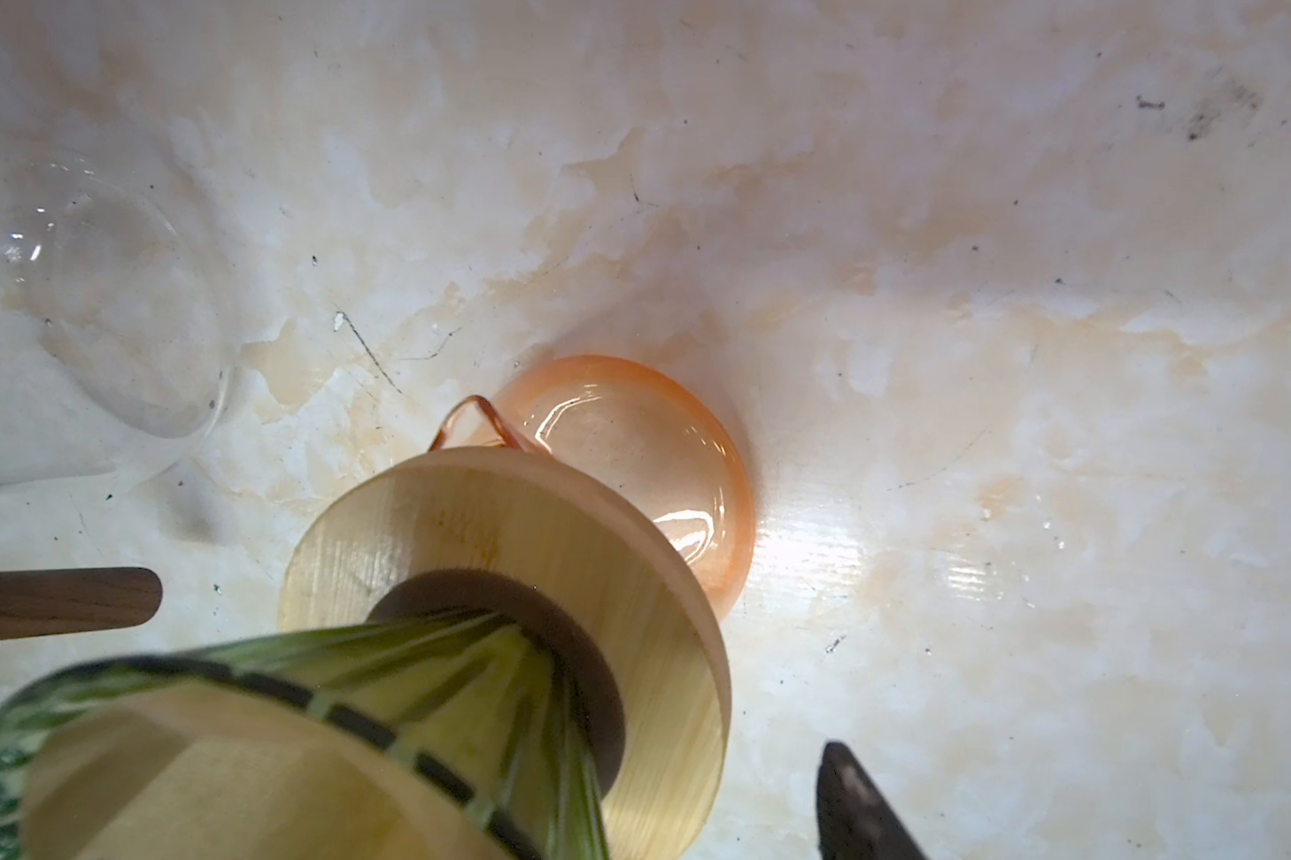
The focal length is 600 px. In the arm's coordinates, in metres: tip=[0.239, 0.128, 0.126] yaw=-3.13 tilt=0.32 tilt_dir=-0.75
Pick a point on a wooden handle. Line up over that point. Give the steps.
Wooden handle: pixel (11, 605)
Spot straight below the gripper: (705, 697)
Offset right in the image ≈ -0.236 m
Offset up in the image ≈ -0.025 m, ignoring height (the point only appears above the landing spot because of the viewpoint)
Image right, in the arm's axes = (cos(yaw), sin(yaw)) = (cos(-3.13), sin(-3.13)) = (-1.000, -0.012)
Image up, in the arm's axes = (-sin(yaw), cos(yaw)) = (0.012, -1.000)
Move = offset right × image right + offset up × image up = -0.236 × (-1.000, -0.012) + (-0.025) × (0.012, -1.000) = (0.236, 0.028) m
Goal = tip + move = (0.239, 0.128) + (0.236, 0.028) = (0.475, 0.156) m
Distance to move = √(0.236² + 0.028²) = 0.238 m
Lined up to begin with (within 0.02 m)? 0.238 ≥ 0.02, so no
